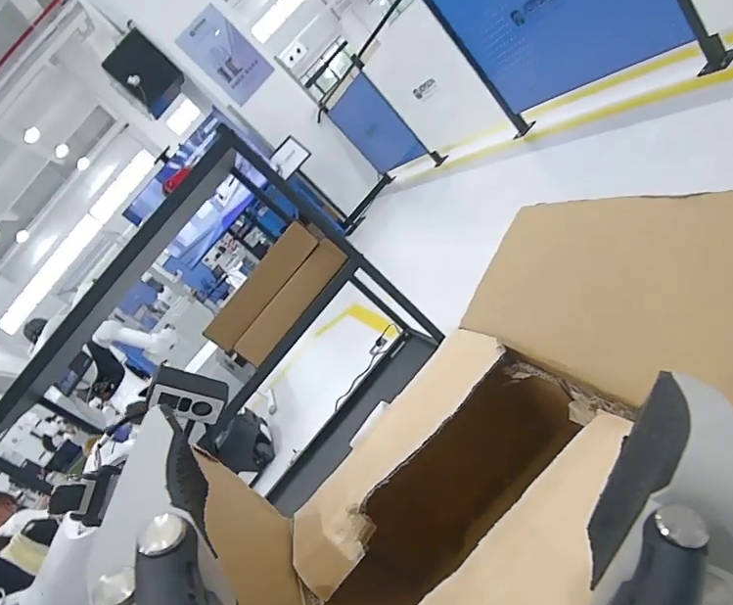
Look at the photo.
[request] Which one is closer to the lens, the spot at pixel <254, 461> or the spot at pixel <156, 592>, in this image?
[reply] The spot at pixel <156, 592>.
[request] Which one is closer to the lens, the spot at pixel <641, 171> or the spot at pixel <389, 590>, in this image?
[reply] The spot at pixel <389, 590>.
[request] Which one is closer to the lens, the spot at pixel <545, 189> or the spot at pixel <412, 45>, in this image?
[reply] The spot at pixel <545, 189>.
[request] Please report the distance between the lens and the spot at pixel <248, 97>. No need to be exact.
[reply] 426 centimetres.
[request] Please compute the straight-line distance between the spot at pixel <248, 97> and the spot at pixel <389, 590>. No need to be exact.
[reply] 444 centimetres.
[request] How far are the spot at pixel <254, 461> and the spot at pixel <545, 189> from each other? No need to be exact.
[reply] 191 centimetres.
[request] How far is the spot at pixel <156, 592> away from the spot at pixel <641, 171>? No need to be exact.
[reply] 211 centimetres.
